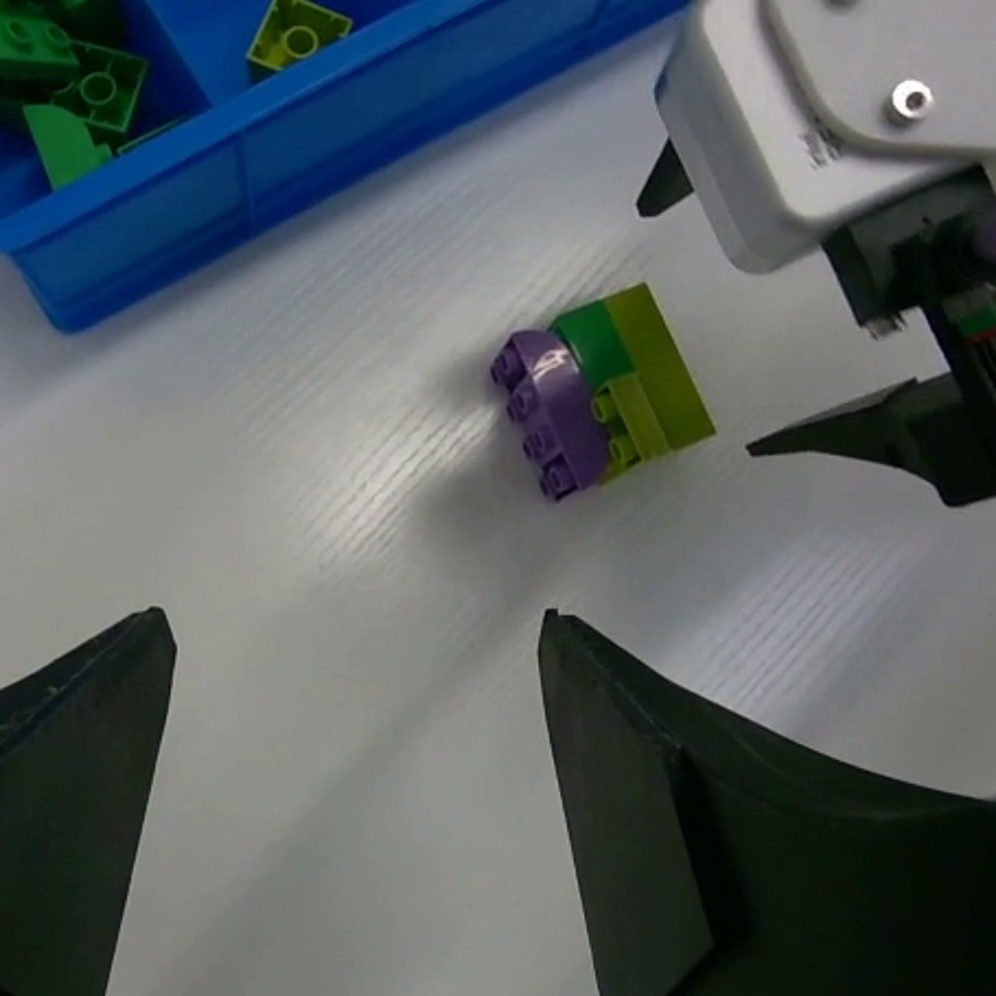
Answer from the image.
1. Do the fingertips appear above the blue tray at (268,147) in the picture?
no
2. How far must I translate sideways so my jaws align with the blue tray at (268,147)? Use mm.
left 34mm
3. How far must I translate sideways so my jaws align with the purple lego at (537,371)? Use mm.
right 61mm
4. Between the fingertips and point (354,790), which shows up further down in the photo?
point (354,790)
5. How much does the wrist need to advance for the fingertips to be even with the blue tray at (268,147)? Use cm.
20.6cm
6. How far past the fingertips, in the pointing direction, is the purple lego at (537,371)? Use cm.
16.3cm
